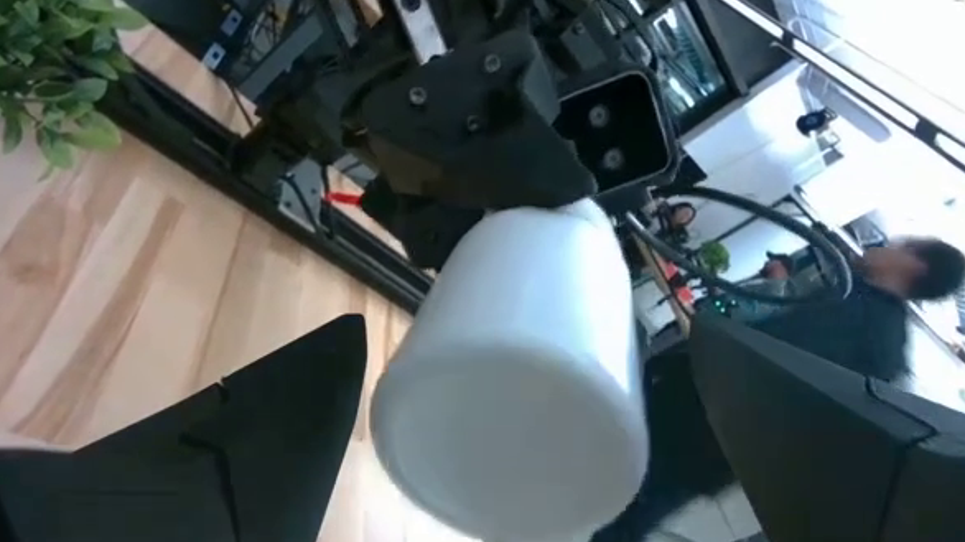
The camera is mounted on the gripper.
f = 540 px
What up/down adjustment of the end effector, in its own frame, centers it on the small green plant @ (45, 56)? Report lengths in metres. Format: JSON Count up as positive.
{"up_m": 0.053}

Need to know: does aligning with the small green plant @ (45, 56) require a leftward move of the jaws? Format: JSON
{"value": true}

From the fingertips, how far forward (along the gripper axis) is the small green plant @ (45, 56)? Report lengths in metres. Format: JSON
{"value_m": 0.218}

